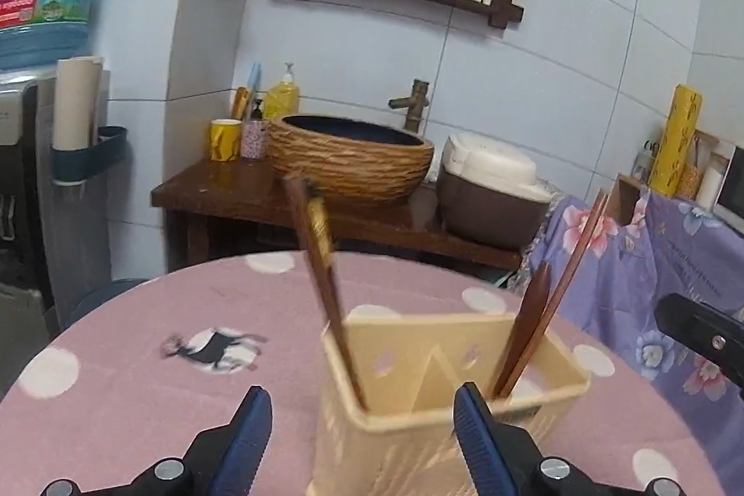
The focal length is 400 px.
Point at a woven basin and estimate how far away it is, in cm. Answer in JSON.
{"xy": [349, 159], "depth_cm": 73.3}
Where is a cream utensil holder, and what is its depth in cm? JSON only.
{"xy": [395, 478], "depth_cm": 18.5}
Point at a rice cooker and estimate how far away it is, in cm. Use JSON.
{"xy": [493, 192], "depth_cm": 69.6}
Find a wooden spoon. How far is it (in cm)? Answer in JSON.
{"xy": [535, 309], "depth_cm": 23.4}
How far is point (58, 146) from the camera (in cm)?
52.4
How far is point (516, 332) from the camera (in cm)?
24.1
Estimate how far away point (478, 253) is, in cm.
78.2
